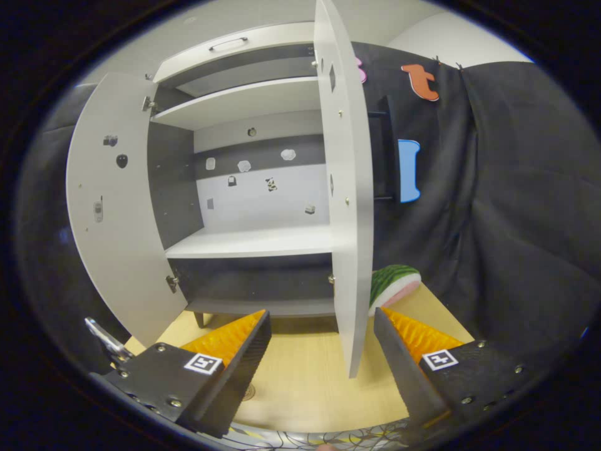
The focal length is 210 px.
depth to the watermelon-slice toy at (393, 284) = 59.8 cm.
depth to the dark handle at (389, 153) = 70.9 cm.
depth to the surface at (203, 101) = 40.1 cm.
